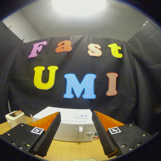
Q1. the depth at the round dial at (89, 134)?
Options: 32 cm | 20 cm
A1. 32 cm

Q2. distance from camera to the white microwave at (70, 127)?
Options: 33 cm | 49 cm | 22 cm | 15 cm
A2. 33 cm

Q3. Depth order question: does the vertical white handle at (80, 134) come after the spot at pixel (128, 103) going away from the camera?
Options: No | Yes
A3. No

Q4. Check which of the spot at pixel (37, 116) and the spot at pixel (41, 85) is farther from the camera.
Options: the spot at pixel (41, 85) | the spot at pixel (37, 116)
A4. the spot at pixel (41, 85)

